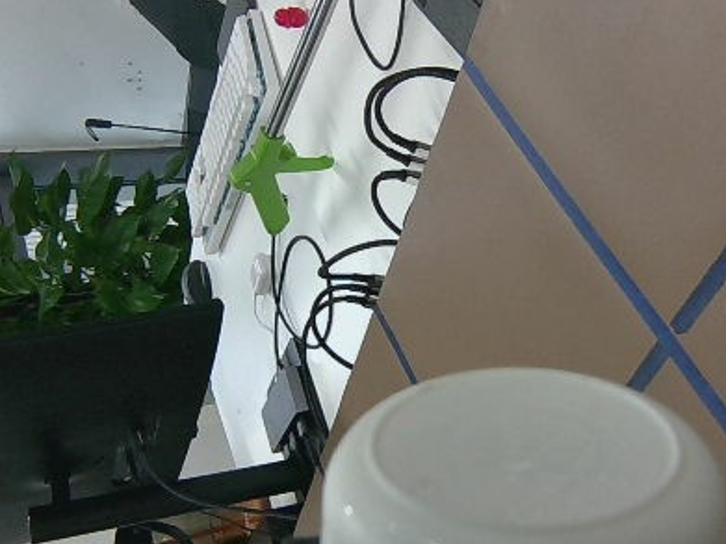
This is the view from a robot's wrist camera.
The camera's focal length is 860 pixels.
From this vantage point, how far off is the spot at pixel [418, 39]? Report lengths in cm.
The depth is 75.0 cm.
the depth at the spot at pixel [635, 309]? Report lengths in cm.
Looks like 43.4 cm.
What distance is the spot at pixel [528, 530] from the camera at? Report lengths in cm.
I'd estimate 10.7 cm.
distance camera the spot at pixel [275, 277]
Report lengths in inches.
Somewhere near 46.5 in.
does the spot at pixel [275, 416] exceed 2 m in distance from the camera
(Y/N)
N
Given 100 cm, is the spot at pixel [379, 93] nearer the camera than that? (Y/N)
Y
